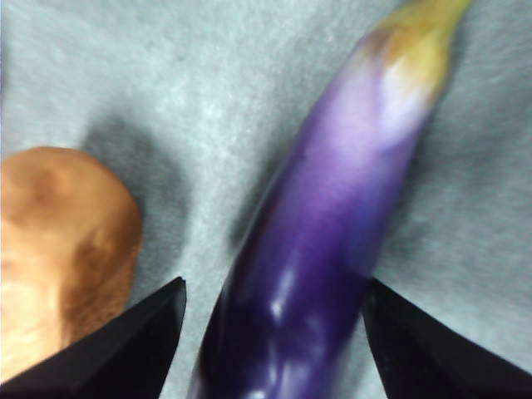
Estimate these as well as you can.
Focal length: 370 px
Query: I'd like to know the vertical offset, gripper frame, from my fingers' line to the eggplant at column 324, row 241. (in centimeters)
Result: up 3.0 cm
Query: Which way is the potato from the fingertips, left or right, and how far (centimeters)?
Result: left 6.0 cm
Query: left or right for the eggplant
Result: right
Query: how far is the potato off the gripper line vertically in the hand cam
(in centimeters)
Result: up 2.0 cm
